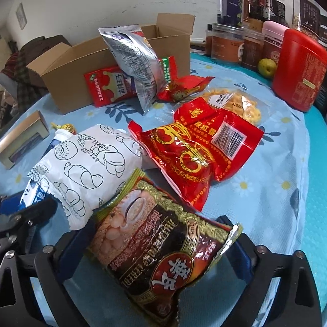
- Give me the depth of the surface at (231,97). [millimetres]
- Depth: 139 millimetres.
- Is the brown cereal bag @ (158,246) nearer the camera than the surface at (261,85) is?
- Yep.
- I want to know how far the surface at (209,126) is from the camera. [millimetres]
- Looks like 131 millimetres.
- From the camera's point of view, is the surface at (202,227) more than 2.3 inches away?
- Yep.
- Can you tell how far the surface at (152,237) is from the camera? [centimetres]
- The camera is 7.8 centimetres from the surface at (152,237).
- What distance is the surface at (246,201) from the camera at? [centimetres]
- Estimated at 11.7 centimetres.
